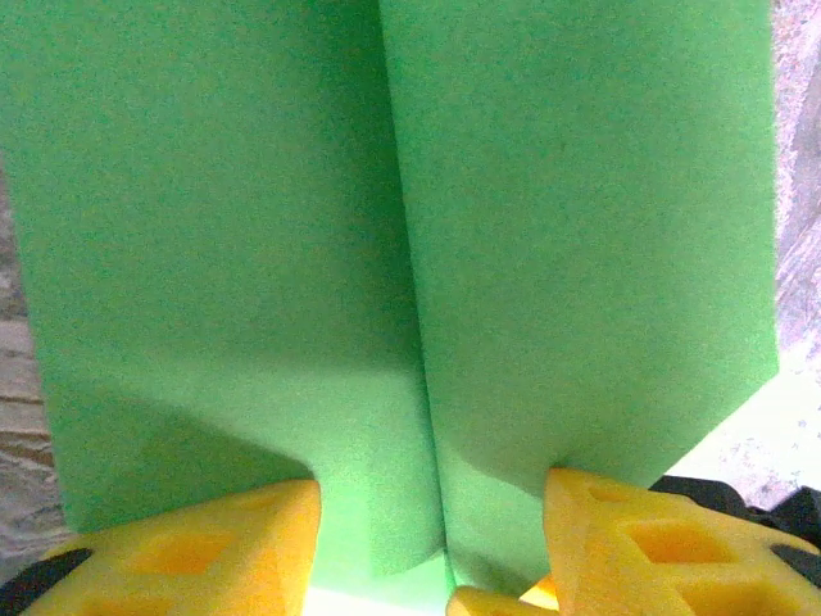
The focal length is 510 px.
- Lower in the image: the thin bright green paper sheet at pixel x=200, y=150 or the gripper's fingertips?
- the gripper's fingertips
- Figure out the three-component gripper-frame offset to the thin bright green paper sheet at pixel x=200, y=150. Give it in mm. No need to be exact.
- 24 millimeters left; 64 millimeters up; 14 millimeters back
